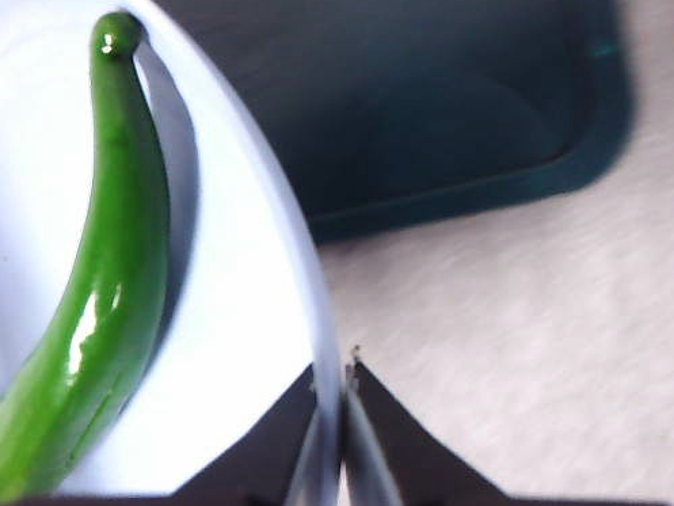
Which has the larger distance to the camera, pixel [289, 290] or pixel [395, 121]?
pixel [395, 121]
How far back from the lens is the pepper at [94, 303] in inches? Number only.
5.8
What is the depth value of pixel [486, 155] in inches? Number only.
8.1
